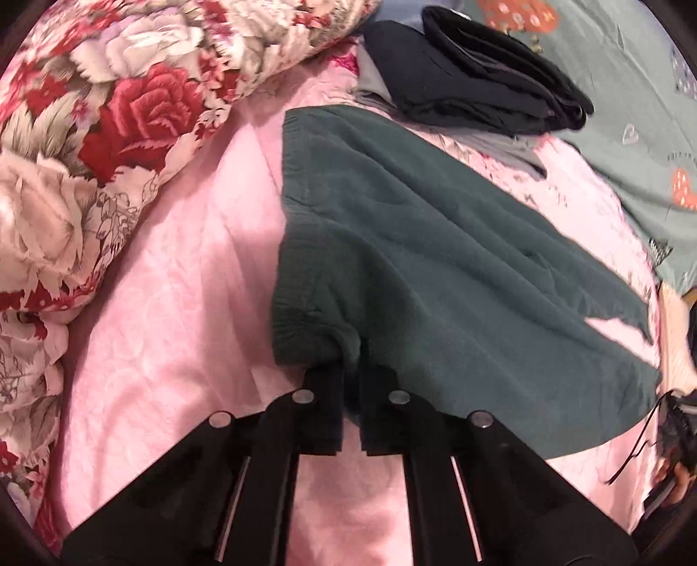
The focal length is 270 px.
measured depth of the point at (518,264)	16.1 cm
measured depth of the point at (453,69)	19.3 cm
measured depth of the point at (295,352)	10.7 cm
